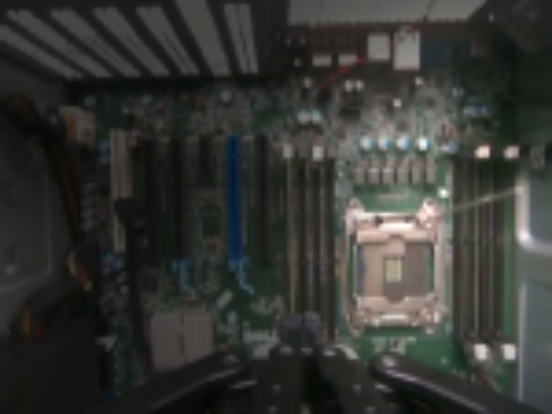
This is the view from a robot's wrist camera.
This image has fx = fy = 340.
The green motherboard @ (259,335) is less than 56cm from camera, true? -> yep
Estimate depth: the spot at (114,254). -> roughly 25.1cm
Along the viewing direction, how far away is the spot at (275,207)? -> roughly 25.4cm
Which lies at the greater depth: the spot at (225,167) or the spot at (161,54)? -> the spot at (225,167)
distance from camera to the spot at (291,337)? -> roughly 13.2cm
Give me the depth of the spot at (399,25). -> roughly 21.6cm
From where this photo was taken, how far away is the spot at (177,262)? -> roughly 24.7cm
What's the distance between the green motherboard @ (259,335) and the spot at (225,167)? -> roughly 13.0cm
